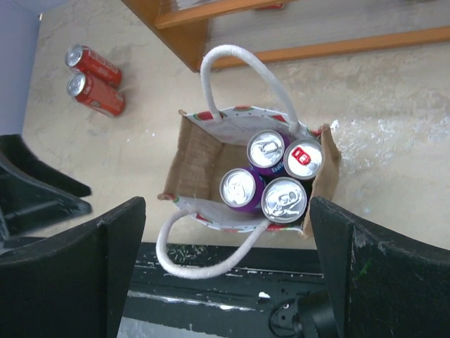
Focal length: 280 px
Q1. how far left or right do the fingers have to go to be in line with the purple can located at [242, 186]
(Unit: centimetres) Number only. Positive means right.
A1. +2.0

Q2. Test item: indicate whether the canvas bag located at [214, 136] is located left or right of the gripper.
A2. left

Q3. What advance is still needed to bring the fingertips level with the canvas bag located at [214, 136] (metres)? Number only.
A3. 0.272

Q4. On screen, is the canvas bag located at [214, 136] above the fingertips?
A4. yes

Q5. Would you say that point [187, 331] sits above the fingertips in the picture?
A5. no

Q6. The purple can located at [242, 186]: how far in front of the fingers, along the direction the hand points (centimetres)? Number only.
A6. 14.4

